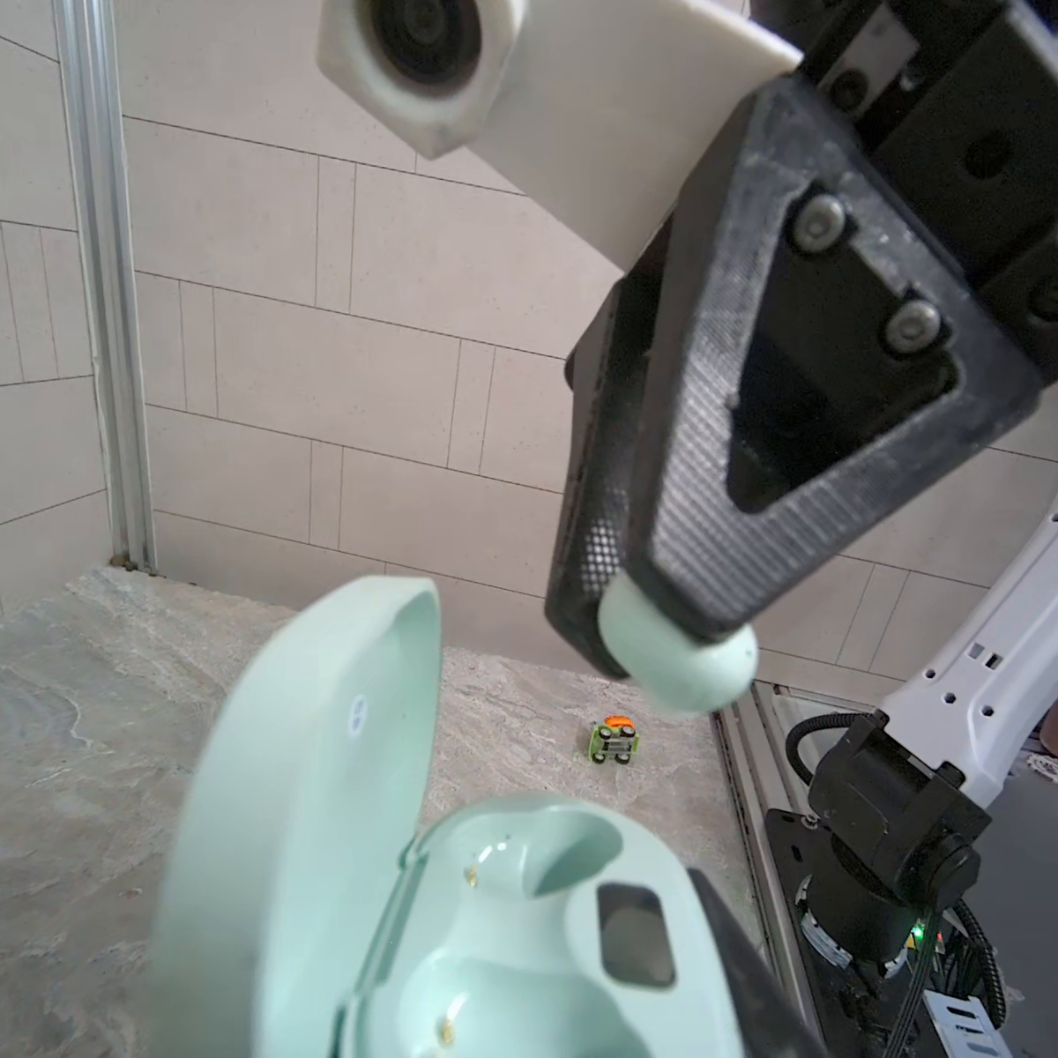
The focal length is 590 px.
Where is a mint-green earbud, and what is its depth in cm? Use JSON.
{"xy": [683, 664], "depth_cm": 7.5}
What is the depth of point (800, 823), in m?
0.493
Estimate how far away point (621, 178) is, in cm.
12.4
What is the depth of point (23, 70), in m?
0.514
